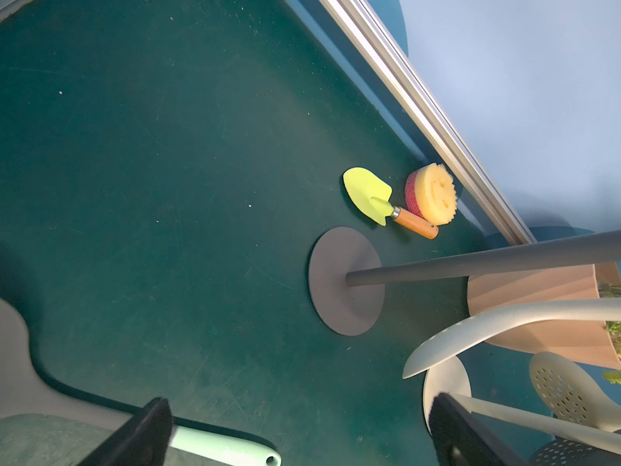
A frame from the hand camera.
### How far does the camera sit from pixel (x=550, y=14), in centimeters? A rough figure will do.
33 centimeters

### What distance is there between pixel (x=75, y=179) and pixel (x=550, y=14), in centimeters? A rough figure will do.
51 centimeters

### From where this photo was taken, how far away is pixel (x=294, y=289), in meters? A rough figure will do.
0.30 meters

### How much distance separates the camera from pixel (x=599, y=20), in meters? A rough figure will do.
0.32 meters

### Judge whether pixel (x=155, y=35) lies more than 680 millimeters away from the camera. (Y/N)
N

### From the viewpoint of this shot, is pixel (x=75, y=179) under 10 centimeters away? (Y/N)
N

